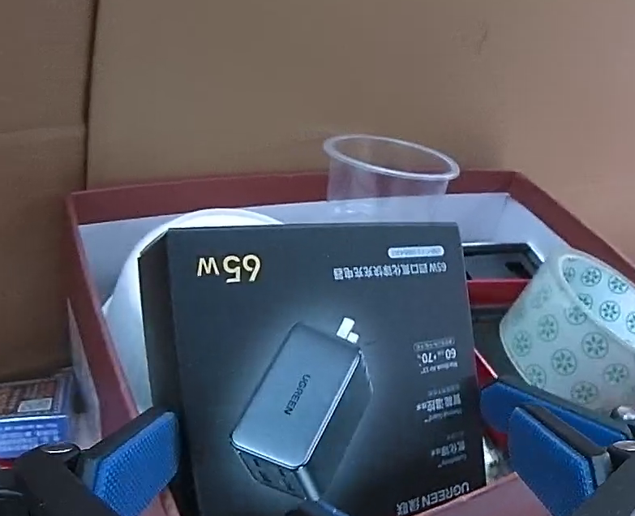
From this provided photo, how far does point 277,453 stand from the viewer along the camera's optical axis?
5.44 inches

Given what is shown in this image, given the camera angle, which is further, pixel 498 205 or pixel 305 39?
pixel 498 205

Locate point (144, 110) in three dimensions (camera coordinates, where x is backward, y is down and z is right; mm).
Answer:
(-254, -65, -76)

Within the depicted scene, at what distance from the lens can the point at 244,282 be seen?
0.15 m

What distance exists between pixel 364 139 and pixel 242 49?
3.46 inches

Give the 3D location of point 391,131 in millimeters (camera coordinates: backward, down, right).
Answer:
(-334, -71, 41)

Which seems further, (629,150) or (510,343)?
(629,150)

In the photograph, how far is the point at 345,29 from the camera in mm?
281

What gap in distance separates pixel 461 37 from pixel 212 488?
27.6cm

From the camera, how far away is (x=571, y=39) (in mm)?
363

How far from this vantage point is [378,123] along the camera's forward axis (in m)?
0.33

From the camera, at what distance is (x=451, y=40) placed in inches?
12.44

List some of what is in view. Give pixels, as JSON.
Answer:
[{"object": "clear plastic cup", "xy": [389, 178]}, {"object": "red box", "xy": [578, 234]}]

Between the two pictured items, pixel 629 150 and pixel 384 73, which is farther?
pixel 629 150

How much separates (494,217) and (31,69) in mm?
298

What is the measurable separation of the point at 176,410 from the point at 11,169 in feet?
0.51

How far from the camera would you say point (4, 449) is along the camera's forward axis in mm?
231

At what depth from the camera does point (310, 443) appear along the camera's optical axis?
14.0cm
